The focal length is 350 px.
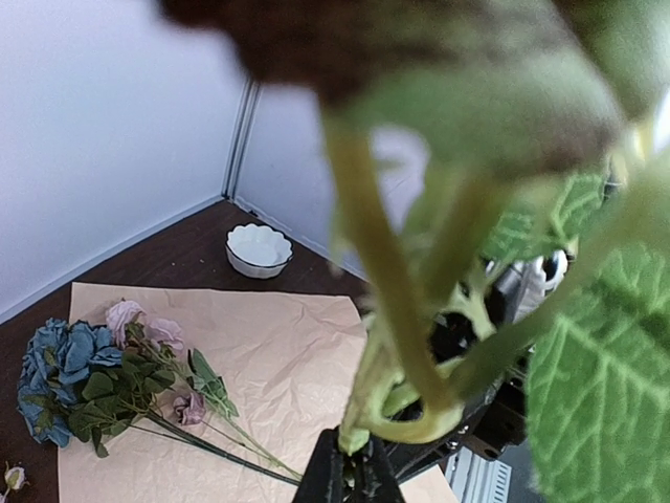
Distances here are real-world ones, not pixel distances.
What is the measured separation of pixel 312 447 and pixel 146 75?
65.0cm

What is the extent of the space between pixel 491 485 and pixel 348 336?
14.32 inches

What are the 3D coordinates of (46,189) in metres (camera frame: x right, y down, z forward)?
(-0.464, -0.114, 0.406)

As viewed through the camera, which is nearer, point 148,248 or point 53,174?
point 53,174

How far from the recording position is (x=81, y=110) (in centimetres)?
40.1

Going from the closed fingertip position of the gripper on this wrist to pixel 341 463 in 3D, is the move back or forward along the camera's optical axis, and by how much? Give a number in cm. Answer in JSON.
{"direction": "back", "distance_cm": 1.8}

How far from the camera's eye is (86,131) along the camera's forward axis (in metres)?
0.430

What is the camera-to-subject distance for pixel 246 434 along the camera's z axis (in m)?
0.428

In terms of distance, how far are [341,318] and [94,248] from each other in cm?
50.7

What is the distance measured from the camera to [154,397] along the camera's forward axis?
411mm

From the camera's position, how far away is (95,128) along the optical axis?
1.456 ft

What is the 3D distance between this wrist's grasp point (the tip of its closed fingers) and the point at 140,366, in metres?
0.388

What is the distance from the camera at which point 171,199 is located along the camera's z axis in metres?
0.720

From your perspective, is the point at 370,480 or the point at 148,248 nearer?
the point at 370,480

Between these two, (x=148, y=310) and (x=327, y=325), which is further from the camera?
(x=327, y=325)

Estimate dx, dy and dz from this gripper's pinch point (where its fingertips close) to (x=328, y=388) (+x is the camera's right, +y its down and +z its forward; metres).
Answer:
(-0.026, 0.142, 0.431)

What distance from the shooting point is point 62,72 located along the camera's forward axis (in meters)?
0.335

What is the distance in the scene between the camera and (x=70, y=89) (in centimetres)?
36.3

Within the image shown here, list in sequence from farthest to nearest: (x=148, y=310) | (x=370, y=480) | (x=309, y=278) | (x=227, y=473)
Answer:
(x=309, y=278), (x=148, y=310), (x=227, y=473), (x=370, y=480)

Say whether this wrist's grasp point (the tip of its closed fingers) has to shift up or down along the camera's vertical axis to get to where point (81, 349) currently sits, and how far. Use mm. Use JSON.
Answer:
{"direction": "down", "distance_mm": 50}

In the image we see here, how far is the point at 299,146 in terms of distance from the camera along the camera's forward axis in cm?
78.5

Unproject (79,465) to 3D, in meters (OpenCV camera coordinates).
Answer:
(-0.326, 0.250, 0.298)

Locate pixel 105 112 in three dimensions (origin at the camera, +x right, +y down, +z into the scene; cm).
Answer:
(-38.7, -24.3, 44.6)

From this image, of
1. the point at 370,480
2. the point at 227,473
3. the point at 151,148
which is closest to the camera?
the point at 370,480

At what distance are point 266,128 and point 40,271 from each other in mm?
590

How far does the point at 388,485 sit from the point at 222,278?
0.633 meters

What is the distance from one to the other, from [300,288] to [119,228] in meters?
0.395
